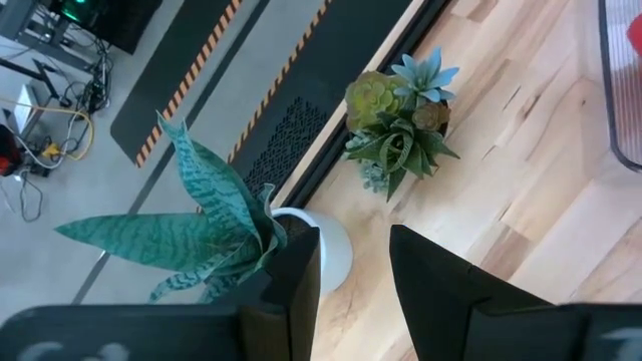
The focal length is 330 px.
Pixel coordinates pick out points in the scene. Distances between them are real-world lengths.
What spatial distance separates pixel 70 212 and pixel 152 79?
1.119 metres

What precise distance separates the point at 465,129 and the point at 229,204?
0.844 ft

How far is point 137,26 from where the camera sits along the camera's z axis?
2.186m

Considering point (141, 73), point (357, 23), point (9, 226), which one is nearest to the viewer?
point (357, 23)

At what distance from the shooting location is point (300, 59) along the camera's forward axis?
1561 millimetres

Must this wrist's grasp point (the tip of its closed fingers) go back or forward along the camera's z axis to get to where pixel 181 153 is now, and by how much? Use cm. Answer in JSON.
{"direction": "forward", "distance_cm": 13.0}

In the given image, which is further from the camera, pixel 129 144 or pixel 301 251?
pixel 129 144

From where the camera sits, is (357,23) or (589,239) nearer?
(589,239)

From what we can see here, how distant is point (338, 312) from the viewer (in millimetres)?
376

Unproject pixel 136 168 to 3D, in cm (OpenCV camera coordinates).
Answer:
(-115.0, -9.3, 198.2)

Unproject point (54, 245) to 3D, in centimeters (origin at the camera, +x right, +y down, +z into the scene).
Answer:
(-191.3, 43.4, 228.0)

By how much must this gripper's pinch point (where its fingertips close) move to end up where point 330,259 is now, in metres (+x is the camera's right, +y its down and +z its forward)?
(-0.004, 0.058, 0.223)

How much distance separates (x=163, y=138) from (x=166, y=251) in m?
1.853

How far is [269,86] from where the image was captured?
5.293ft

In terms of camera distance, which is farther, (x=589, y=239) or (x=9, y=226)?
(x=9, y=226)

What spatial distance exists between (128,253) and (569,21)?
46.6cm

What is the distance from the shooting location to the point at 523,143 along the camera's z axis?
32.3 centimetres

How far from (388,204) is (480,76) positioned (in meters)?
0.172

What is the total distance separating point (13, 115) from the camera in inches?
102.35

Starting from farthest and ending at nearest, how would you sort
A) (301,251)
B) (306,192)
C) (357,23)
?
(357,23)
(306,192)
(301,251)

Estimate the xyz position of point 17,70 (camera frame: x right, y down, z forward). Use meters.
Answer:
(-2.324, -0.859, 2.442)

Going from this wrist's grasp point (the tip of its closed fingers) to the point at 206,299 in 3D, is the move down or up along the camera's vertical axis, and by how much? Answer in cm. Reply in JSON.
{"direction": "down", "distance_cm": 8.4}

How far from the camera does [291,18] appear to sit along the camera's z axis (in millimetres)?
1624

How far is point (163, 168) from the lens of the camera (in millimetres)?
1862

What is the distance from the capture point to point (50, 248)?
2.303m

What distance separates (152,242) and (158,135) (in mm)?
1889

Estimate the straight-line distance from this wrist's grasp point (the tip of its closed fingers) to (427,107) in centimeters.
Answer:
19.7
